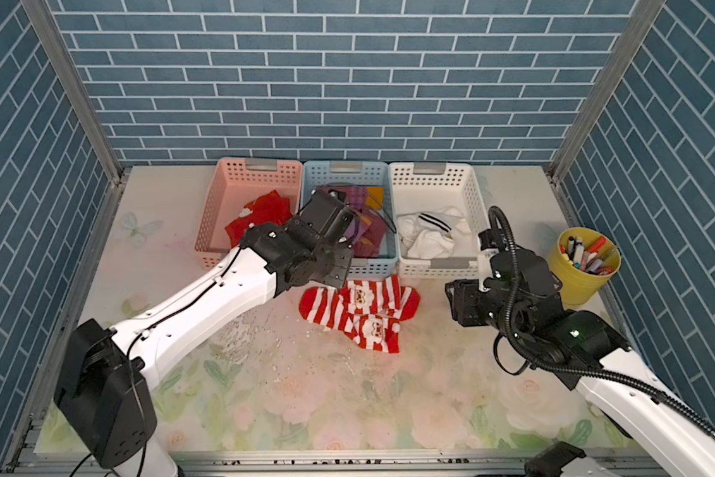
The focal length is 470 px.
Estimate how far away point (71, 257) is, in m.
1.067
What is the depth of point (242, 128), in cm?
116.7
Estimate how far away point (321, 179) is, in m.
1.166
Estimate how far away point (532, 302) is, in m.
0.572
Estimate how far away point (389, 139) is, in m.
1.190
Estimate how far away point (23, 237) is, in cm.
89.0
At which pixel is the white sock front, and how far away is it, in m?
(447, 219), 1.073 m
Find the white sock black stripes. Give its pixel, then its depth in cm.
(433, 238), 100.5 cm
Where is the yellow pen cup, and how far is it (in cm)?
(585, 259), 92.4 cm
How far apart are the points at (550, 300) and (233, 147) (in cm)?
86.4
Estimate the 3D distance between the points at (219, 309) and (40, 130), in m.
0.701
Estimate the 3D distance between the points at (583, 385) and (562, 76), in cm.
77.6
